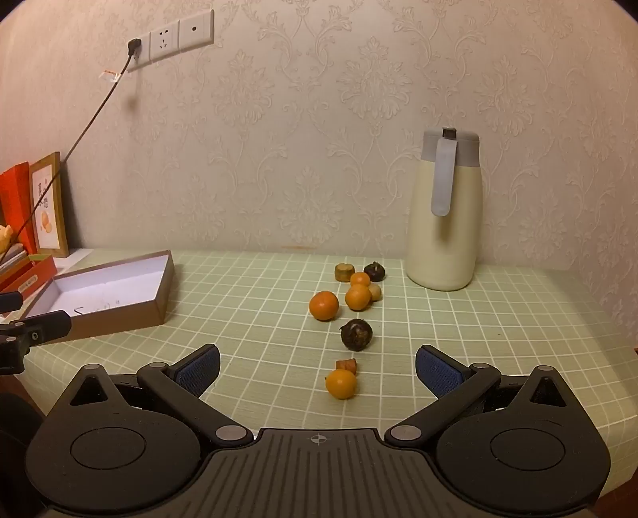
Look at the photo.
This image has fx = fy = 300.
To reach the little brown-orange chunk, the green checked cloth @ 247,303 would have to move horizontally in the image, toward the right.
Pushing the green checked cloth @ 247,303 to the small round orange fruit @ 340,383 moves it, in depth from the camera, closer
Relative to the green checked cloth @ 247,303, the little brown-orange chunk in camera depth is closer.
